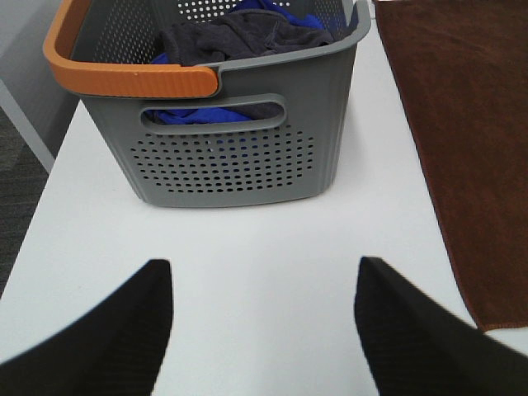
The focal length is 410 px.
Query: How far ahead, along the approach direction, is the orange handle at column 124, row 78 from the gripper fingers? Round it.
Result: 21 cm or so.
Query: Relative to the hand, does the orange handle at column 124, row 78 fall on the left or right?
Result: The answer is left.
